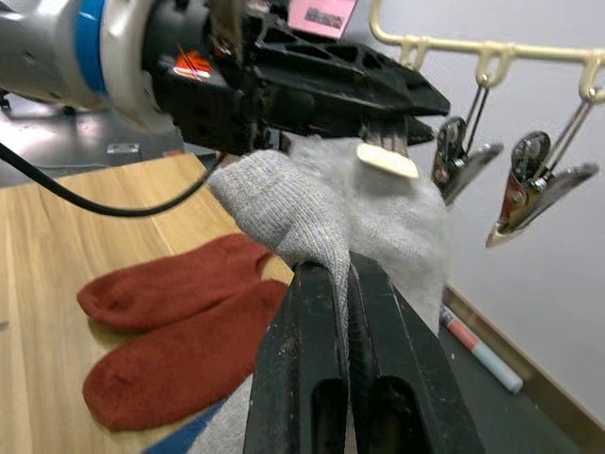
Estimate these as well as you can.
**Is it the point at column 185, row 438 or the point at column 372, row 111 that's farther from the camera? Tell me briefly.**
It would be the point at column 185, row 438.

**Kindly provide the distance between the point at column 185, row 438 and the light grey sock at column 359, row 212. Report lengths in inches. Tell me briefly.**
Around 8.2 inches, point to point.

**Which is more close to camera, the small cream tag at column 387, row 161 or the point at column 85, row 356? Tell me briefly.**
Closer: the small cream tag at column 387, row 161

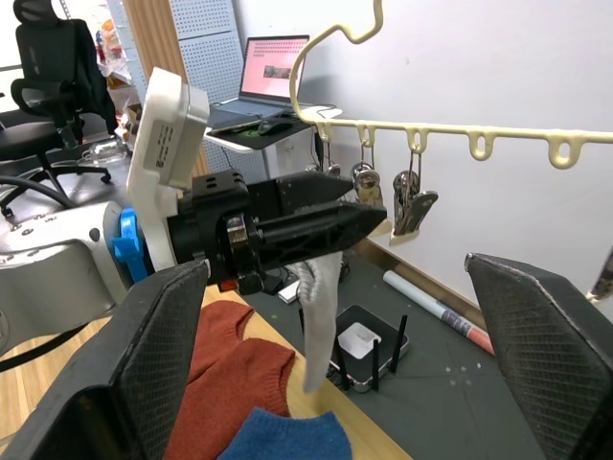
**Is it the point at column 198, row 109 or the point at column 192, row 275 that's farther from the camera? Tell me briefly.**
It would be the point at column 198, row 109.

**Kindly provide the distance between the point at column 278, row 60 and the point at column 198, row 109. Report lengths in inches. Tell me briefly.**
Around 47.8 inches, point to point.

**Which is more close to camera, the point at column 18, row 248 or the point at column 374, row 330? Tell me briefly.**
Closer: the point at column 18, row 248

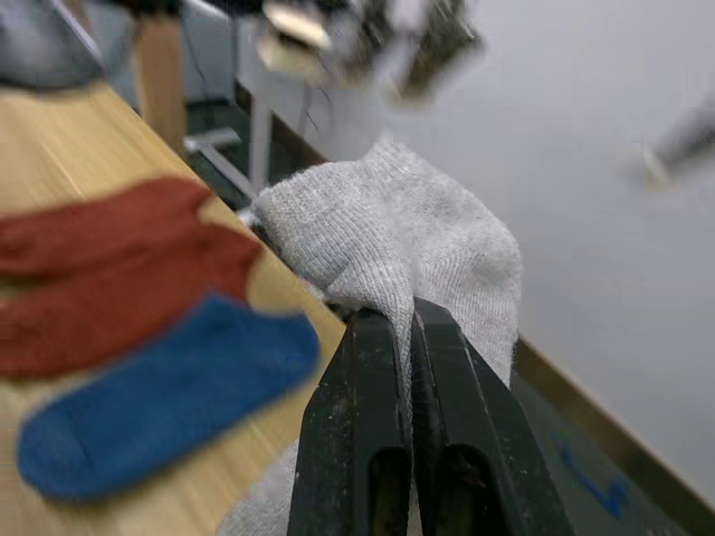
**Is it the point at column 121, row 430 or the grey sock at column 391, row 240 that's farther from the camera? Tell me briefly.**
It would be the point at column 121, row 430.

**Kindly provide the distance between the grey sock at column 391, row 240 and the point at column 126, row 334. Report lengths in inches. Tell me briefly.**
Around 9.5 inches, point to point.

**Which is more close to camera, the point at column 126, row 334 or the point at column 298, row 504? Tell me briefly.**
Closer: the point at column 298, row 504

